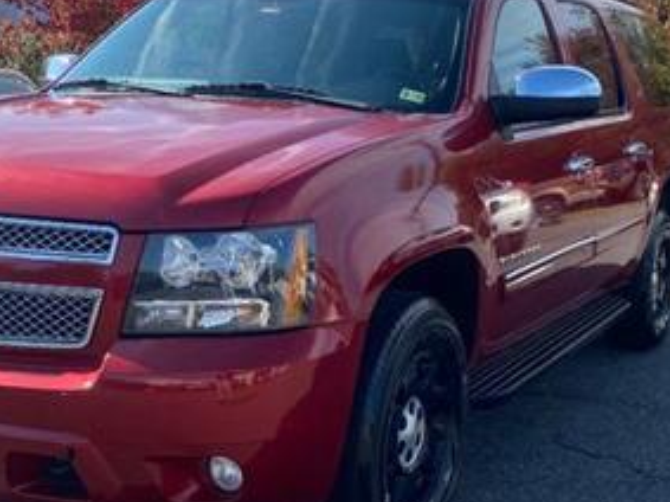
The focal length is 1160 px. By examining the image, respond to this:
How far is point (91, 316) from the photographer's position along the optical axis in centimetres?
303

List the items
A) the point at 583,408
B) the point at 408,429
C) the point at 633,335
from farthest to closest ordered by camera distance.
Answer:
1. the point at 633,335
2. the point at 583,408
3. the point at 408,429

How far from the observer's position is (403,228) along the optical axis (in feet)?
11.6

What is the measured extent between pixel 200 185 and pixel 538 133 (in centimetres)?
194

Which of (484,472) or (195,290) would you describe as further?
(484,472)

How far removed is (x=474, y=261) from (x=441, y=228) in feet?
1.16

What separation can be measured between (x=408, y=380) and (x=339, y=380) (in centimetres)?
51

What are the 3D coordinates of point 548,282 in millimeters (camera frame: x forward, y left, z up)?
(4866, -893, -134)

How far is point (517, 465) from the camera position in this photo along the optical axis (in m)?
4.80

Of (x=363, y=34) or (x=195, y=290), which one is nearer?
(x=195, y=290)

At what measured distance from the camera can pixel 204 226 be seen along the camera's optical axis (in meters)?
3.02

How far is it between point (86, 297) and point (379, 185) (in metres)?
0.94

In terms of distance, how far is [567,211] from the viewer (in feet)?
16.3

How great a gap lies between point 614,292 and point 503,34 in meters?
2.16

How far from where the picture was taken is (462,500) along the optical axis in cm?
440

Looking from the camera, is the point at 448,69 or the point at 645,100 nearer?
the point at 448,69

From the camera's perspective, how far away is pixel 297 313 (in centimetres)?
310

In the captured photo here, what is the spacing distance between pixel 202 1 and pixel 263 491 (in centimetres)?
255

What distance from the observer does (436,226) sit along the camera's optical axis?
3.73 m

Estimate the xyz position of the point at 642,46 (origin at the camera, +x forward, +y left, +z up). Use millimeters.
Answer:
(6621, -1756, 1168)

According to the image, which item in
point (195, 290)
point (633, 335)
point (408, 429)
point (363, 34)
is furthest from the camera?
point (633, 335)

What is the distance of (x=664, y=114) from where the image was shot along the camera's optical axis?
6665 millimetres

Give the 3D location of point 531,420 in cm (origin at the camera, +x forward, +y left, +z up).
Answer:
(545, -92, -79)
